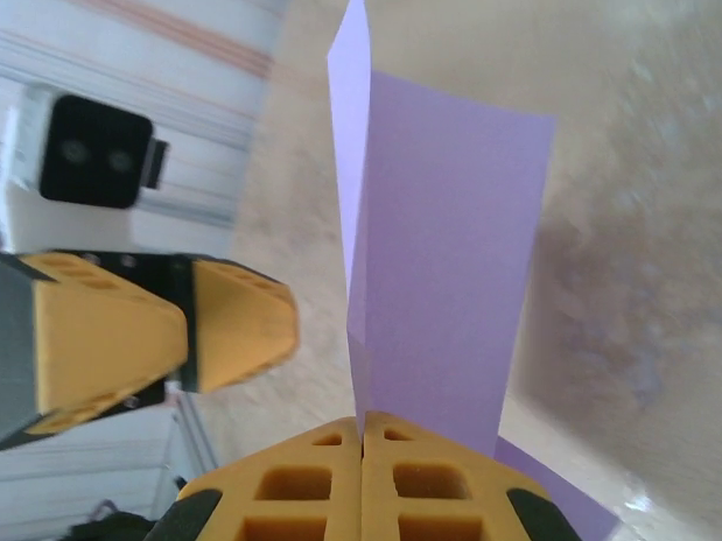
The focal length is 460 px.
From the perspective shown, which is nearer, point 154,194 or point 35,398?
point 35,398

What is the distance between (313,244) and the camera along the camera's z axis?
0.424 m

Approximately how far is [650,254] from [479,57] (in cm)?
16.2

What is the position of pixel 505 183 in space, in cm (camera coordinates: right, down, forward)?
(4.0, -2.4, 12.7)

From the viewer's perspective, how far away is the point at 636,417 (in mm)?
178

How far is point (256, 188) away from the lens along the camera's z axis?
573 millimetres

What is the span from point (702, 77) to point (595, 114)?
0.042 metres

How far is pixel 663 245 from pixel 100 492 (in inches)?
32.31

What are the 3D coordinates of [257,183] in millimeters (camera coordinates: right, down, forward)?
(-129, -108, 571)

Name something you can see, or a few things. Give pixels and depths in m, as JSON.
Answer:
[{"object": "sheet", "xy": [447, 261], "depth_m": 0.121}]

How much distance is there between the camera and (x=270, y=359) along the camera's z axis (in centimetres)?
18.3

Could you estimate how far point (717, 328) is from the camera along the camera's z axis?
0.526 feet

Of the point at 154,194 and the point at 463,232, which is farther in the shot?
the point at 154,194

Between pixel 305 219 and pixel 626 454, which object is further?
pixel 305 219

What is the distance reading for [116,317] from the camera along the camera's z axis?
0.125 m

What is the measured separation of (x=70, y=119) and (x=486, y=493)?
0.626ft

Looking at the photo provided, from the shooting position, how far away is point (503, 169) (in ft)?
0.413

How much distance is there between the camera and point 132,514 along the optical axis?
1.400ft
